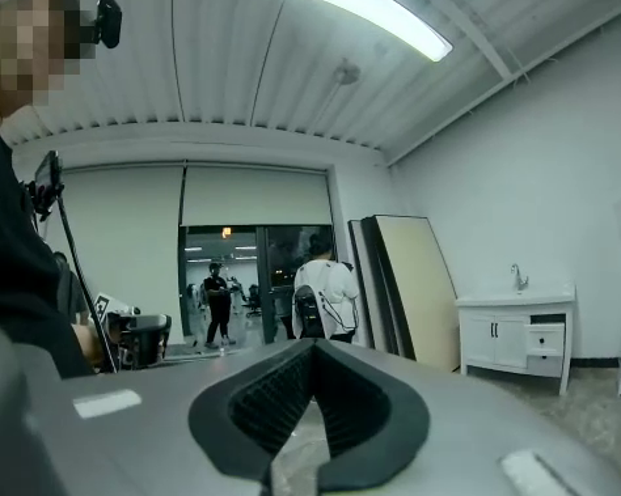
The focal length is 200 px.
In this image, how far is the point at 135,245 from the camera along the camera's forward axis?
170.9 cm

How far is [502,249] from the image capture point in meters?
1.537

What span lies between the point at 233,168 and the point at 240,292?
146.8 cm

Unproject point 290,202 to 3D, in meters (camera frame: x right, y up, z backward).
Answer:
(-0.254, 0.567, -2.417)

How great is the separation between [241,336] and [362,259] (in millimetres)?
1641

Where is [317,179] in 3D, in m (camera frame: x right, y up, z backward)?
(0.093, 0.929, -2.618)

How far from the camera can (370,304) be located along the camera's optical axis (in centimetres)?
209.0

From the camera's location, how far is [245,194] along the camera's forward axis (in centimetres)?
223.0

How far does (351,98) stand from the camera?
69.98 inches

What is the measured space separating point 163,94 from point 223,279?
2003mm

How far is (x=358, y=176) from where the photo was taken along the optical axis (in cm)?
262.0

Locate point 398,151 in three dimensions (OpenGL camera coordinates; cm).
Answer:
(126.3, 140.0, -253.1)

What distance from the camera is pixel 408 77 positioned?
1.465 meters

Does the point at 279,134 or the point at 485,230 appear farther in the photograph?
the point at 279,134

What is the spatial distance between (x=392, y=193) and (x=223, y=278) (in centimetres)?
257.9

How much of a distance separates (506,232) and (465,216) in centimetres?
50.5

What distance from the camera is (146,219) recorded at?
178.5 centimetres

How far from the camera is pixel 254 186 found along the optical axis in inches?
89.94

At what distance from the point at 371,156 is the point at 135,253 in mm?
3241

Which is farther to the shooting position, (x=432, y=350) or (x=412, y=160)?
(x=412, y=160)
